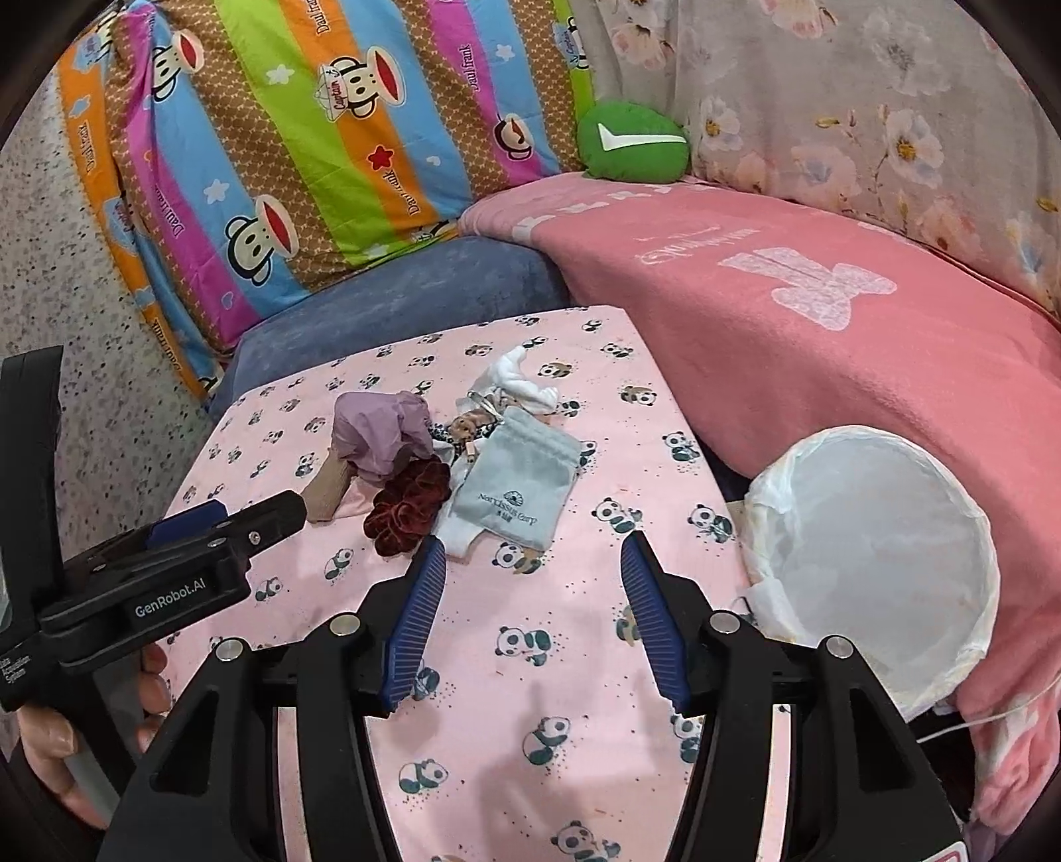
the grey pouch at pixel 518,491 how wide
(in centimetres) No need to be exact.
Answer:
My estimate is 8 centimetres.
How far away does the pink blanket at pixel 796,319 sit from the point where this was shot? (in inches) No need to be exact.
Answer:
15 inches.
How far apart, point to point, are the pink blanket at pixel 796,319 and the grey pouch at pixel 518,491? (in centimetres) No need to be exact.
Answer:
approx 36 centimetres
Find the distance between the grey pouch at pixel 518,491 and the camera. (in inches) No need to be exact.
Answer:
The depth is 12 inches.
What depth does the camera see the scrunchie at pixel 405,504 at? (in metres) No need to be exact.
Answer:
The scrunchie at pixel 405,504 sits about 0.28 metres away.
